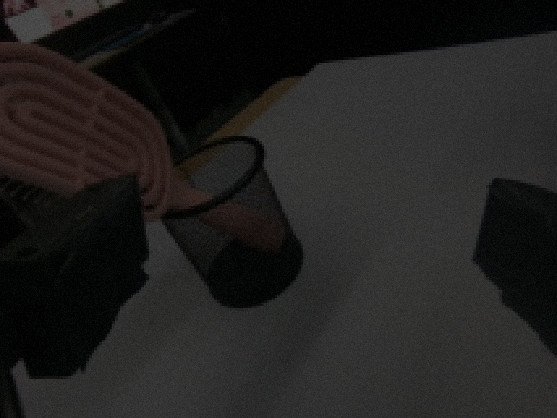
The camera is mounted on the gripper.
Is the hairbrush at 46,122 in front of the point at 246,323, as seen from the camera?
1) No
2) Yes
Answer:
2
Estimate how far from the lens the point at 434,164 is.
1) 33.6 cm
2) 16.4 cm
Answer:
1
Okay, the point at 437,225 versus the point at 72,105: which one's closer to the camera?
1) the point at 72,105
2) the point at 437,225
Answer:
1
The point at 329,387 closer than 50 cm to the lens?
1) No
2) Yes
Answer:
2
